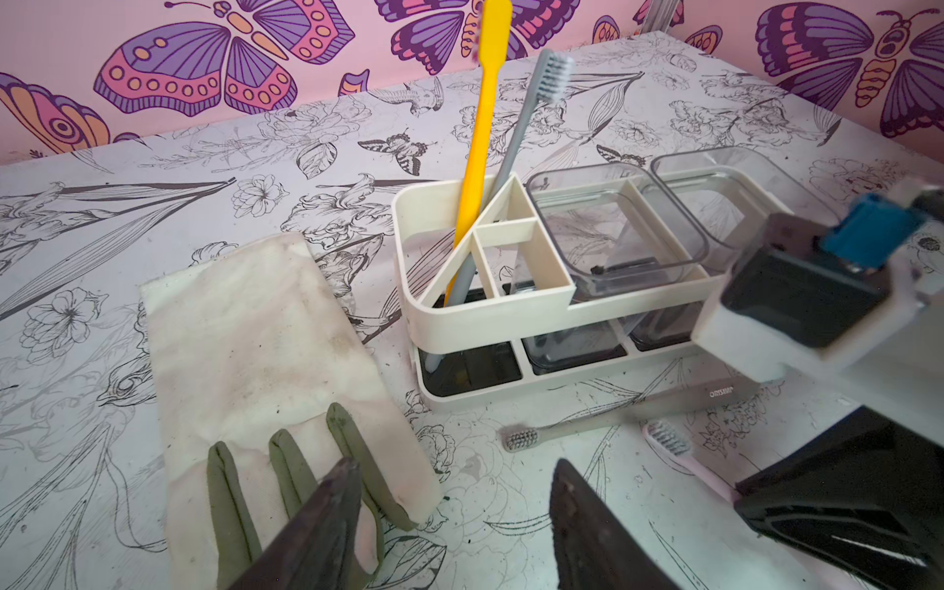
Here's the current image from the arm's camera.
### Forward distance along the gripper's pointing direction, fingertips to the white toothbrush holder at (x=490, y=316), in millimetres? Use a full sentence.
Projected onto the approach axis, the distance from the fingertips to the white toothbrush holder at (x=490, y=316) comes to 57 mm.

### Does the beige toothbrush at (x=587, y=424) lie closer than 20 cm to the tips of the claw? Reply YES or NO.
YES.

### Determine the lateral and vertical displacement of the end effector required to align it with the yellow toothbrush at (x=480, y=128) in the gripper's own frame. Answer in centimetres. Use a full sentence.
To line the gripper up with the yellow toothbrush at (x=480, y=128) in its own frame, it should move 1.1 cm to the right and 8.1 cm up.

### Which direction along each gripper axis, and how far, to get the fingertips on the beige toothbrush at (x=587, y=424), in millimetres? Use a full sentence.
The fingertips will meet the beige toothbrush at (x=587, y=424) after a gripper-frame move of 85 mm to the right, 81 mm down and 92 mm forward.

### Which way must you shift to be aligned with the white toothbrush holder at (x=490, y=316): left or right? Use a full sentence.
For alignment with the white toothbrush holder at (x=490, y=316), the direction of travel is right.

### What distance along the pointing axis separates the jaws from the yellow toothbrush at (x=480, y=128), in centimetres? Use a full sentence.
Along the tool axis, the yellow toothbrush at (x=480, y=128) sits beyond the tool tip by 11.3 cm.

